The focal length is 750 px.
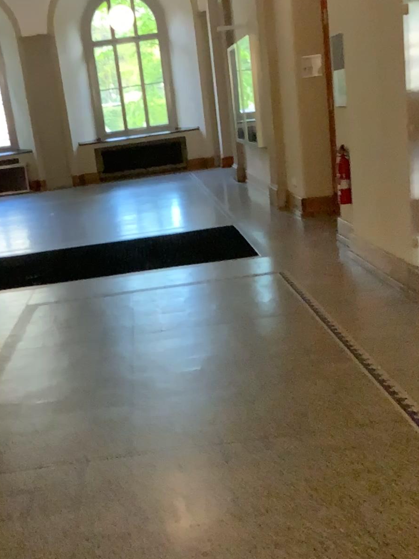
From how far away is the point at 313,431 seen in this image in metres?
3.26

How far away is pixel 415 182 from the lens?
180 inches

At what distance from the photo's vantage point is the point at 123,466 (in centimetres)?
311

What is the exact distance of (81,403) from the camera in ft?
12.6

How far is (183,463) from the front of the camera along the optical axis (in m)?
3.09

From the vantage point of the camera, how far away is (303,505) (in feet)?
8.79

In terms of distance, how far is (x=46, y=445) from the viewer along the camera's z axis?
11.1ft

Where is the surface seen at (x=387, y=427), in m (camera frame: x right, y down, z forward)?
(0.75, 0.63, 3.21)

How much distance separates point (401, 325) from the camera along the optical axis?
4448 mm

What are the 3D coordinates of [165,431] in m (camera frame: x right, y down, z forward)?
(-0.20, 0.70, 3.41)

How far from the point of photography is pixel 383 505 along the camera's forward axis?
8.62 ft
